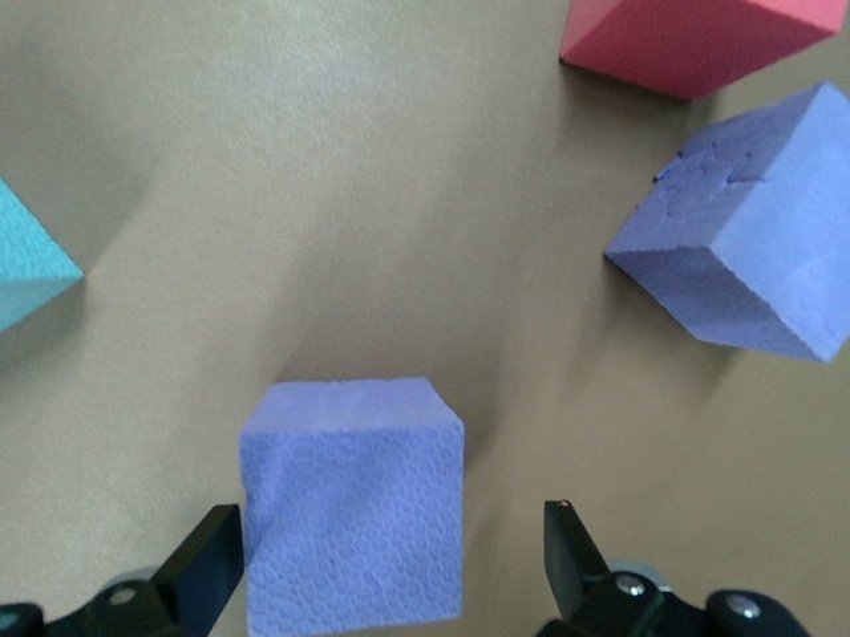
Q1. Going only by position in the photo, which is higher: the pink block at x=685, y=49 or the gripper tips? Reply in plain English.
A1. In the photo, the pink block at x=685, y=49 appears higher than the gripper tips.

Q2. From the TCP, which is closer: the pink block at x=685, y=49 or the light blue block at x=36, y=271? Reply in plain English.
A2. It's the light blue block.

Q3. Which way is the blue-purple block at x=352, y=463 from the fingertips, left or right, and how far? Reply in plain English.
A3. From here, 9 millimeters to the left.

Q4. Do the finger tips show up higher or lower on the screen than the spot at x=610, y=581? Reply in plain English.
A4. In the frame, the finger tips appear higher than the spot at x=610, y=581.

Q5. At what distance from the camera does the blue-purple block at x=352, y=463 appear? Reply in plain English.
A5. The blue-purple block at x=352, y=463 sits about 132 millimeters away.

